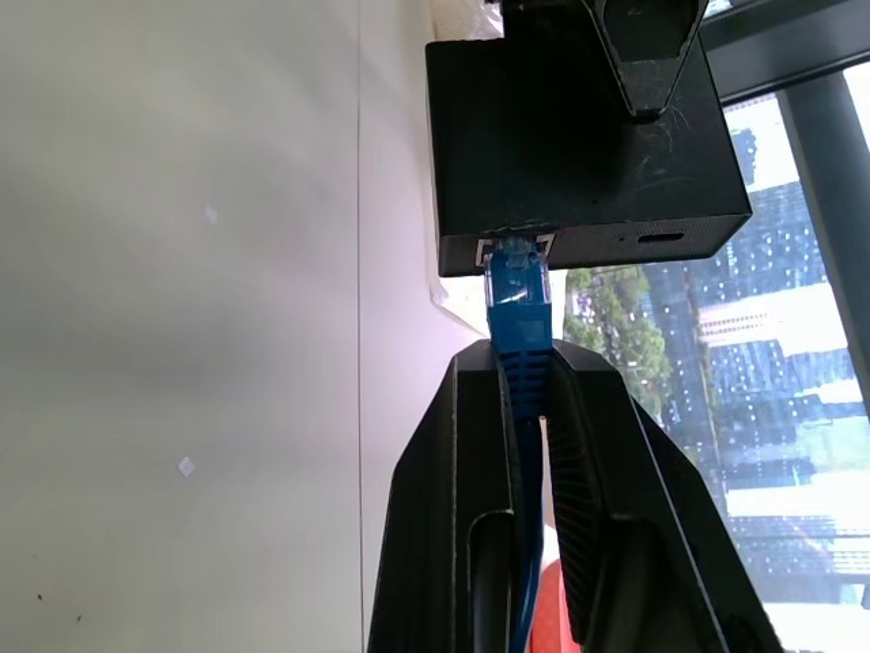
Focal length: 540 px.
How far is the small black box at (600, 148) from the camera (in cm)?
10.0
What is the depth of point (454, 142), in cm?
10.3
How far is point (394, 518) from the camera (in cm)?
6.3
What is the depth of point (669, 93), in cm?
9.4
